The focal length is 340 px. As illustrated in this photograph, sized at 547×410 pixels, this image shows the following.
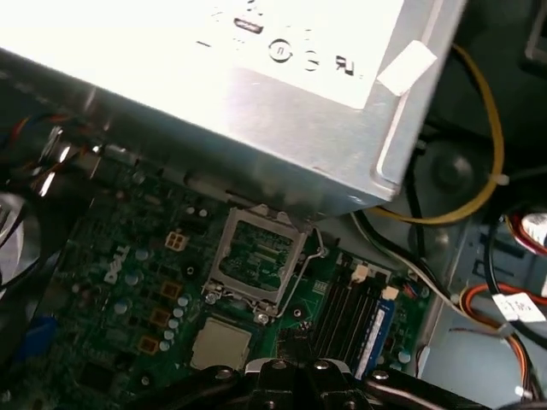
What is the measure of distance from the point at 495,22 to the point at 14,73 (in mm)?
187

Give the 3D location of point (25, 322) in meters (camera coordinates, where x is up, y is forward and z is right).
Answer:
(-0.056, 0.165, -0.122)

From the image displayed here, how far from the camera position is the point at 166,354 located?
0.711 ft

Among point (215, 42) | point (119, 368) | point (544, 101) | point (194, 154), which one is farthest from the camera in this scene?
point (119, 368)

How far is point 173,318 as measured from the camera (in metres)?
0.216

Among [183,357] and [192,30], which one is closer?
[192,30]

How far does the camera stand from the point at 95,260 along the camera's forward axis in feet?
0.726

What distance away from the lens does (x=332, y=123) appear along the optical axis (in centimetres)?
8.7

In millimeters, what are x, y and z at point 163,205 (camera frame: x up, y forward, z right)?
(3, 226, -72)

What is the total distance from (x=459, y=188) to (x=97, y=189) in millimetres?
246

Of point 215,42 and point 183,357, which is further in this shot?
point 183,357

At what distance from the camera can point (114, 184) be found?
8.80 inches

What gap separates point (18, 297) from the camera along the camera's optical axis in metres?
0.166

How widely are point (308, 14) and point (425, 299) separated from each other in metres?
0.201

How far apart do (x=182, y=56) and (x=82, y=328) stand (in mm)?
201

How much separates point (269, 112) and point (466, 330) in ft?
0.762

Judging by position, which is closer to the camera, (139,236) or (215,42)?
(215,42)

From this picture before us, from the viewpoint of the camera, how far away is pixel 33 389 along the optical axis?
21.3cm

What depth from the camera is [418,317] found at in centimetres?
22.6

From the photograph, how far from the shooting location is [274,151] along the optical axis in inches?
3.39

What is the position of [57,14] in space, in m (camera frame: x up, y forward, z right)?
(0.051, 0.087, -0.056)

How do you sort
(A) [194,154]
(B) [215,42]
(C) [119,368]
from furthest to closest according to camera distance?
(C) [119,368]
(A) [194,154]
(B) [215,42]

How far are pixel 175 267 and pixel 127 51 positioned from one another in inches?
6.26
